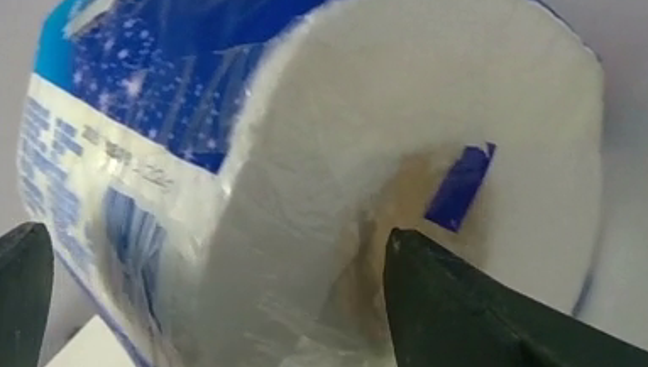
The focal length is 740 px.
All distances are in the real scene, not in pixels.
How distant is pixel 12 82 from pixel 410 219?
0.16 m

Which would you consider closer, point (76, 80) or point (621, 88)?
point (76, 80)

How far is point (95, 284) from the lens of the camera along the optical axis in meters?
0.14

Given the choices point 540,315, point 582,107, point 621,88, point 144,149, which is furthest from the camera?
point 621,88

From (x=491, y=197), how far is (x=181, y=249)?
6.1cm

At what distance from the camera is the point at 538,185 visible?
0.15 meters

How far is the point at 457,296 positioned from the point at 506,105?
4.3 centimetres

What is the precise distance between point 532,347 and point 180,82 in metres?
0.07

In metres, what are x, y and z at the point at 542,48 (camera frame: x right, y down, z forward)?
(0.038, -0.024, 0.136)

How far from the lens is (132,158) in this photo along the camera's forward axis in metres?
0.13

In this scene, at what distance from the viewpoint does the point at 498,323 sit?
0.10 metres

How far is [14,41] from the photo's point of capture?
0.22 meters

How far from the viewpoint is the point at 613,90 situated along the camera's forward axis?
177 millimetres

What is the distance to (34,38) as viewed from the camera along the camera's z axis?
22.0 centimetres

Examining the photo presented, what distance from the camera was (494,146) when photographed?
0.456ft

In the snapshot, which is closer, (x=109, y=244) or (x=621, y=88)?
(x=109, y=244)

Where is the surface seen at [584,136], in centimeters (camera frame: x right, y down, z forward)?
(5.1, -1.0, 15.3)

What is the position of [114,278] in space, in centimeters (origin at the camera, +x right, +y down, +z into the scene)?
(-3.9, 1.8, 13.3)

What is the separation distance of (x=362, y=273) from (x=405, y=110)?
2.9 centimetres

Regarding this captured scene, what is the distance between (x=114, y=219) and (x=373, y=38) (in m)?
0.06

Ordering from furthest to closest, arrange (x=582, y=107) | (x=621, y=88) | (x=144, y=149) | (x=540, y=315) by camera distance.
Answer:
(x=621, y=88), (x=582, y=107), (x=144, y=149), (x=540, y=315)

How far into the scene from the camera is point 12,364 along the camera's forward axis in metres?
0.12
